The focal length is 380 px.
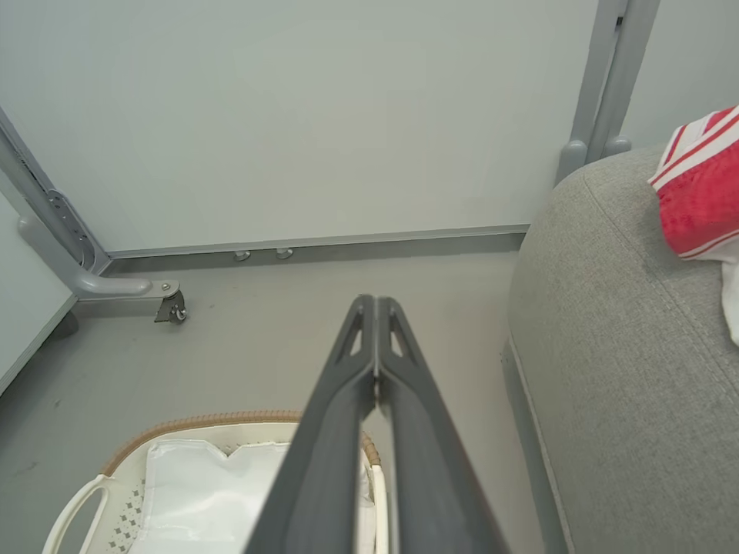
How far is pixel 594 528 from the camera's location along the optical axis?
270 mm

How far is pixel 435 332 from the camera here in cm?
64.5

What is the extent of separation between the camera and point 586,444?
280mm

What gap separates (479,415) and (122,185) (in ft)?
2.425

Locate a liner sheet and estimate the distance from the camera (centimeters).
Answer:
(199,492), 42.1 centimeters

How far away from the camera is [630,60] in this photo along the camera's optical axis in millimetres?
525

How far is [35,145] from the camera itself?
0.648 meters

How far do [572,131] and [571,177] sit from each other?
268mm

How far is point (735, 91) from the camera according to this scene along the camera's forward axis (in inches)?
21.01

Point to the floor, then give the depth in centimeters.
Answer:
[254, 345], 67.1 centimeters

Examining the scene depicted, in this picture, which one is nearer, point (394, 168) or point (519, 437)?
point (519, 437)

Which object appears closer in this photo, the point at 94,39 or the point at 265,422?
the point at 265,422

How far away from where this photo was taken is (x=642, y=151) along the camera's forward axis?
35.4 centimetres

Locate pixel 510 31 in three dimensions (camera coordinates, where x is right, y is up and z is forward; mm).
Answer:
(192, 333, 509)

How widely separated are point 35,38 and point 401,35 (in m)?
0.543

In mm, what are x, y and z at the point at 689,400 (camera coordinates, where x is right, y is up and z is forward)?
(175, -68, 205)

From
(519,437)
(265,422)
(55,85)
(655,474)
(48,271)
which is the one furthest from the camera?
(48,271)

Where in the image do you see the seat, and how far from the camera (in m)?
(623, 385), 0.246 m

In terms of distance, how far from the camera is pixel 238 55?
0.540 metres

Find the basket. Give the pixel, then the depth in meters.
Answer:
[207,421], 0.405 meters

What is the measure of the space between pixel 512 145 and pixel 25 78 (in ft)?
2.594
